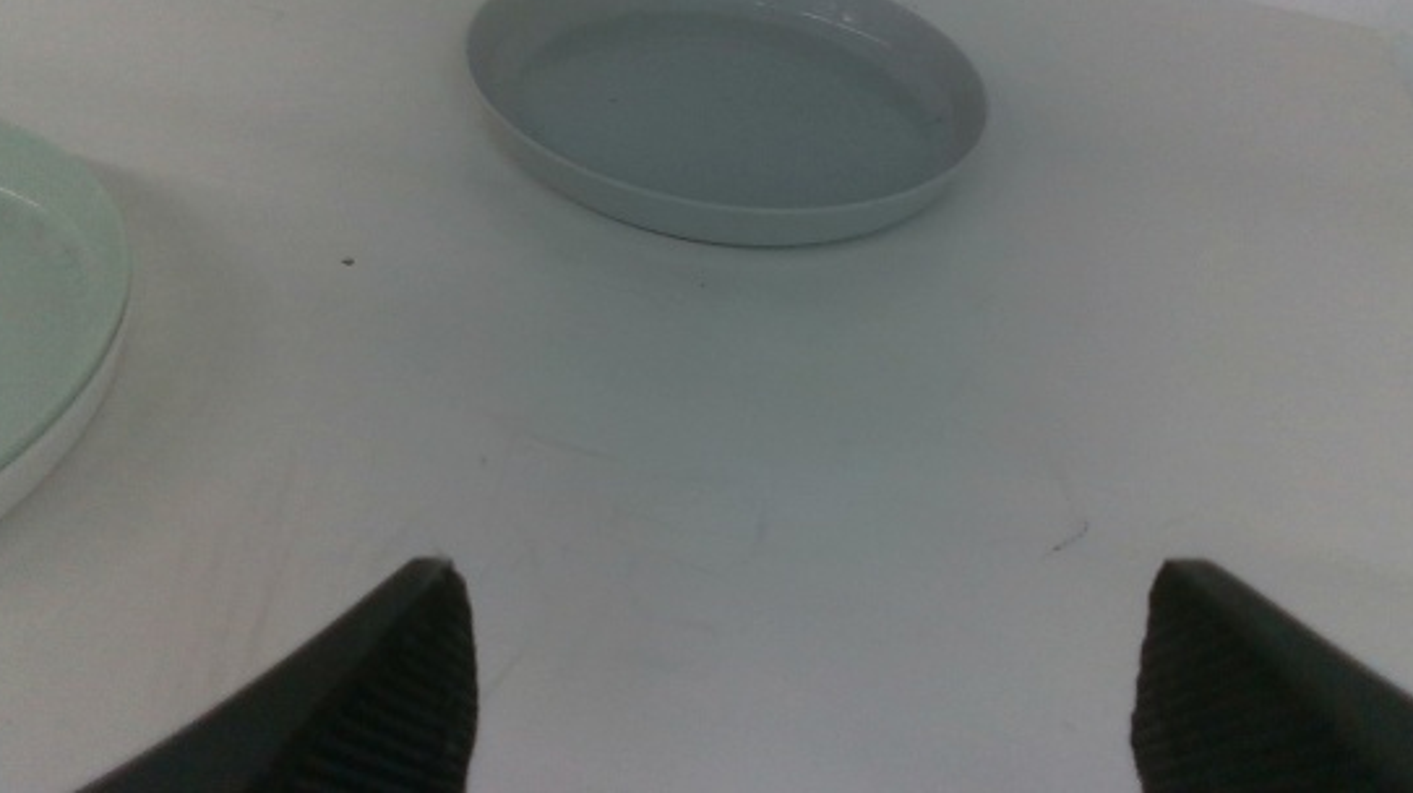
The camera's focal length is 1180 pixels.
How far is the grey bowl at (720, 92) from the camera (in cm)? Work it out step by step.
Real size ≈ 17.8 cm
Edge pixels: (470, 62), (978, 135)
Apparent size = √((978 − 470)² + (135 − 62)²) = 513 px
Depth = focal length × real size ÷ apparent size = 1180 × 17.8 ÷ 513 = 40.9 cm
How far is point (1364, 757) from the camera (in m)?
0.081
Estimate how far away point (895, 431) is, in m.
0.312
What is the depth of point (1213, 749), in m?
0.102
